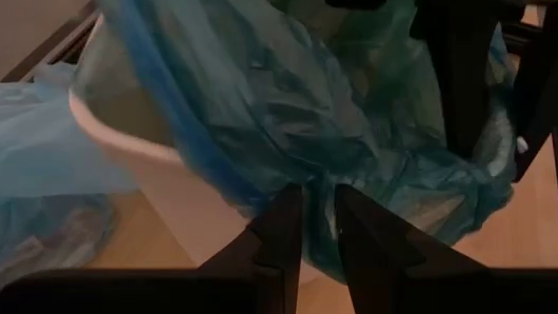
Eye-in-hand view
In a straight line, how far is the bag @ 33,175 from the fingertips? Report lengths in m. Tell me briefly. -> The bag @ 33,175 lies roughly 0.284 m from the fingertips.
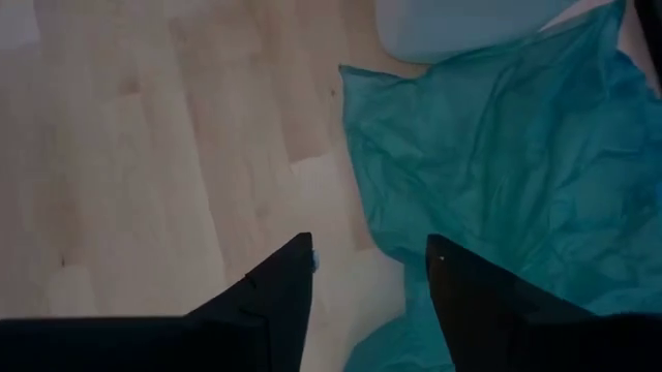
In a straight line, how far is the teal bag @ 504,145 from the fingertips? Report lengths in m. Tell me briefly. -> The teal bag @ 504,145 lies roughly 0.229 m from the fingertips.
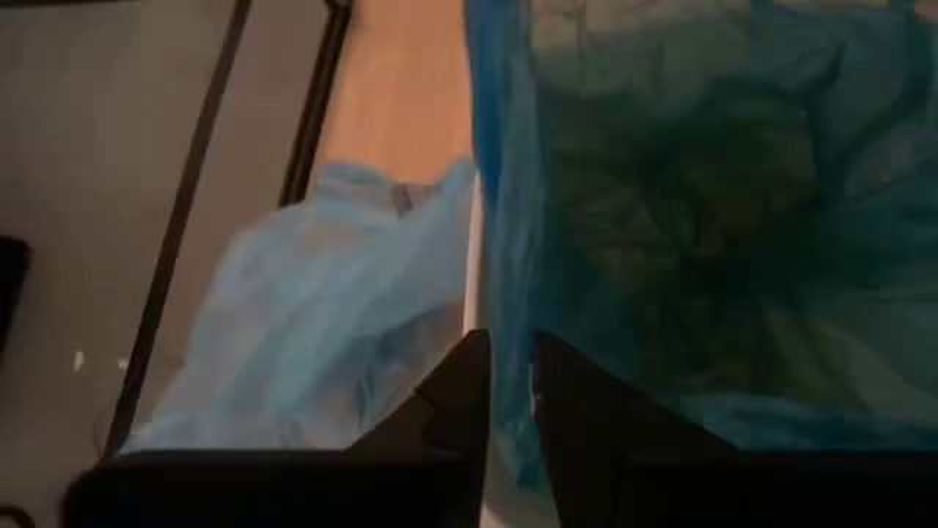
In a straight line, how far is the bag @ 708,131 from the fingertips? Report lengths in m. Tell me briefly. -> The bag @ 708,131 lies roughly 0.140 m from the fingertips.
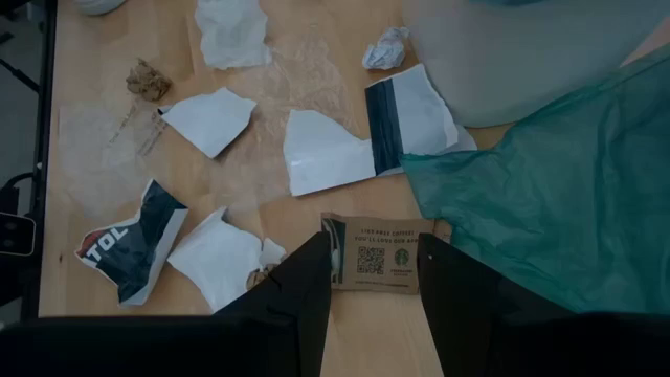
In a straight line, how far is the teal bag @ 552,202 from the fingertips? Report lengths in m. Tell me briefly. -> The teal bag @ 552,202 lies roughly 0.200 m from the fingertips.
